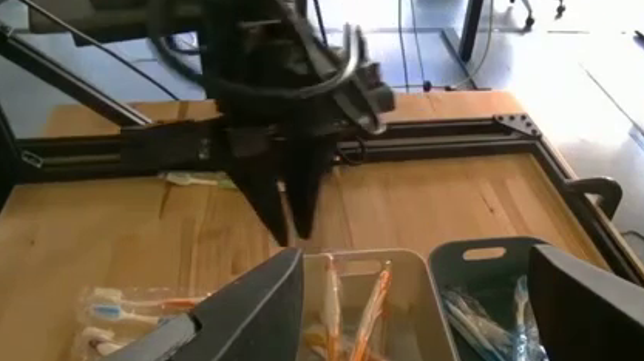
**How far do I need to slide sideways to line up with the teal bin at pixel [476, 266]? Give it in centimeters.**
right: 9.3cm

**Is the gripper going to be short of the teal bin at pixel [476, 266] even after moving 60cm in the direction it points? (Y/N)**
N

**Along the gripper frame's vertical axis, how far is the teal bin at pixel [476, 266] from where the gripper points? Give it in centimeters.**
down: 21.8cm

